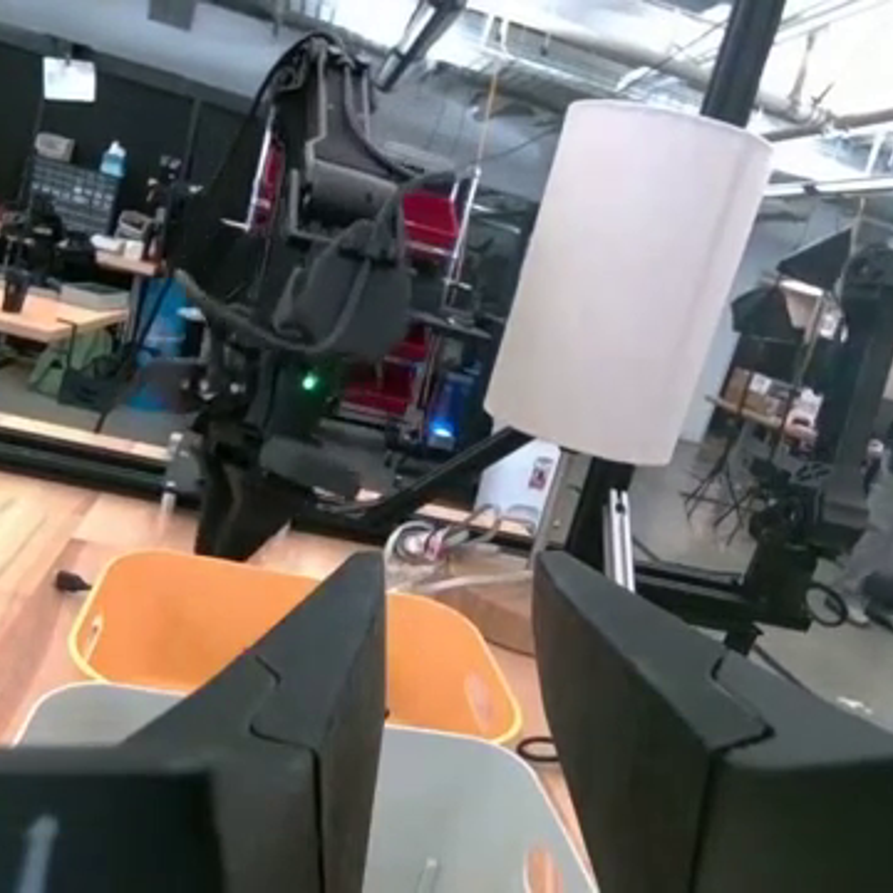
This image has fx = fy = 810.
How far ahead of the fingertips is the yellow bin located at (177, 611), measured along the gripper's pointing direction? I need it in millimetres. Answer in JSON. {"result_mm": 292}
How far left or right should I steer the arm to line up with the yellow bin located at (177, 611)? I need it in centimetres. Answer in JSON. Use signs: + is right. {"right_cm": -13.0}
